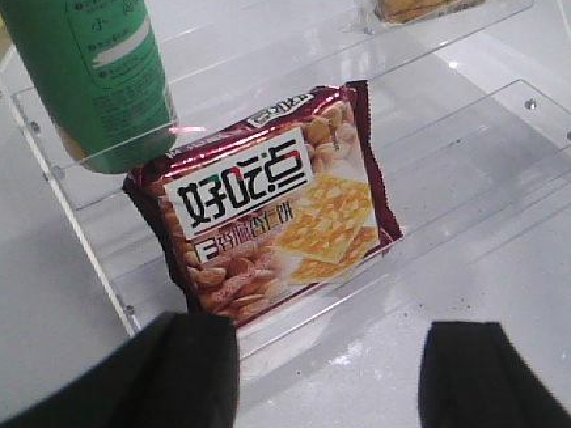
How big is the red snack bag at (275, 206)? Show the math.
Physical span ~ 13.7 cm
Opposite edges: (166, 256), (375, 161)
Apparent span = sqrt((375 - 166)**2 + (256 - 161)**2) = 230 px
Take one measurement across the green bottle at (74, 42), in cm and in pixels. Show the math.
Physical span ~ 6.3 cm
Opposite edges: (23, 59), (149, 18)
Apparent span = sqrt((149 - 23)**2 + (59 - 18)**2) = 133 px
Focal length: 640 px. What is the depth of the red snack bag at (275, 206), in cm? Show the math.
Distance = focal length * physical span / apparent span = 640 * 13.7 / 230 = 38.1 cm
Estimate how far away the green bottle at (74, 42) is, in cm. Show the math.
Distance = focal length * physical span / apparent span = 640 * 6.3 / 133 = 30.3 cm
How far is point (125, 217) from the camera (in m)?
0.480
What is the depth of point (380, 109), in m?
0.551
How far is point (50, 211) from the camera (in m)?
0.490
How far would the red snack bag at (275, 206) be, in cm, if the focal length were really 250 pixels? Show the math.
Distance = focal length * physical span / apparent span = 250 * 13.7 / 230 = 14.9 cm
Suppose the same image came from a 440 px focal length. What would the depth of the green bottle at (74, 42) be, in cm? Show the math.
Distance = focal length * physical span / apparent span = 440 * 6.3 / 133 = 20.8 cm
